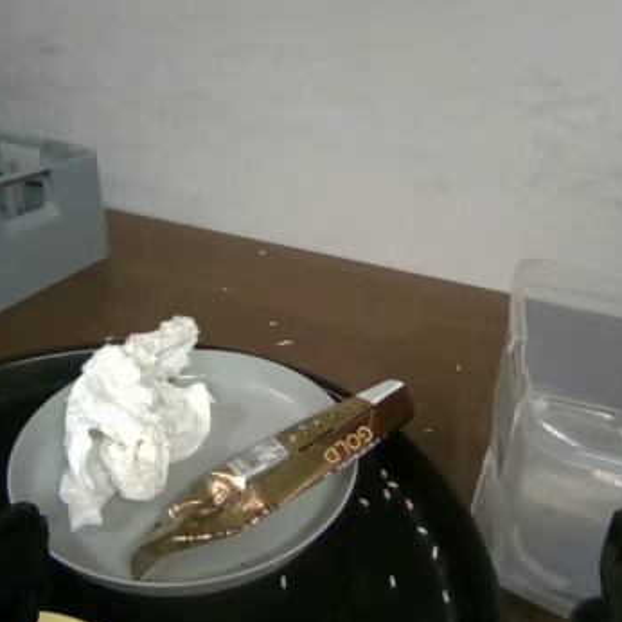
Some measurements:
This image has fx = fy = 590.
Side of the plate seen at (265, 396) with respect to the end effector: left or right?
left
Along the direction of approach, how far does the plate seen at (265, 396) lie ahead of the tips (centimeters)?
26.5
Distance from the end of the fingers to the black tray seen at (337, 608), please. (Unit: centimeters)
20.4
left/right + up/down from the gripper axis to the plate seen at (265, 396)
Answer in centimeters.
4.0 left / 13.8 down
